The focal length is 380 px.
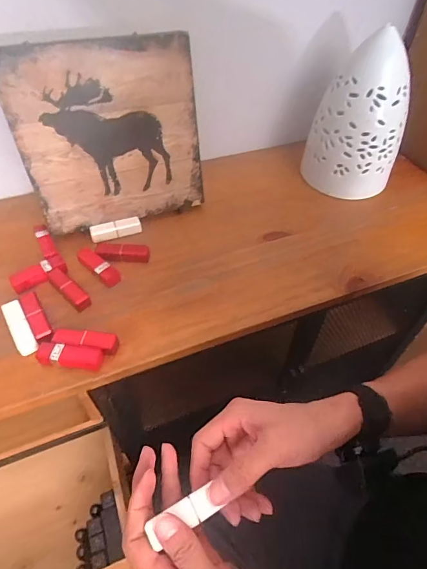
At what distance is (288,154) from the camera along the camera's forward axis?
0.82 metres

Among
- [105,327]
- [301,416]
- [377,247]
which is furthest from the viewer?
[377,247]

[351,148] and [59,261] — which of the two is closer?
[59,261]

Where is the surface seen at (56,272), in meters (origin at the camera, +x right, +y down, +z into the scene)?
(-0.224, -0.017, 0.548)

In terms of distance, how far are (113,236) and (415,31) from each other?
0.68 m

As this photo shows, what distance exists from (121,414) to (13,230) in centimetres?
40.3

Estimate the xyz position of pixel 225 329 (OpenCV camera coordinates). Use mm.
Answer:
(16, 61, 508)

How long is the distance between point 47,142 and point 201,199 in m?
0.25

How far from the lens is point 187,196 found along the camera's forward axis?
0.65 m

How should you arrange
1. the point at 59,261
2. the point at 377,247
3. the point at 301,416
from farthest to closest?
the point at 377,247 > the point at 59,261 > the point at 301,416

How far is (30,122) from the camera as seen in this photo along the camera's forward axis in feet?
1.63

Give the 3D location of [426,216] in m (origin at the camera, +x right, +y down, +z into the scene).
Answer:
(0.395, -0.126, 0.676)

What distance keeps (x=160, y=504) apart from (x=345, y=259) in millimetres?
435

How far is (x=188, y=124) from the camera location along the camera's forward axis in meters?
0.57

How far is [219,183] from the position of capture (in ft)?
2.35

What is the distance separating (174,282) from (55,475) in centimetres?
41.1

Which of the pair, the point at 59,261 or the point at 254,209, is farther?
the point at 254,209

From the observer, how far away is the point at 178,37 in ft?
1.67

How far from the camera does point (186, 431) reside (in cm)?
80.6

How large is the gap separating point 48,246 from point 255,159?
1.495 feet

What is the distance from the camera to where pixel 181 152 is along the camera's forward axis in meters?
0.59

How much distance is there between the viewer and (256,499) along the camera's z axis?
1.107ft

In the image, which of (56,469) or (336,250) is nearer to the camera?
(336,250)
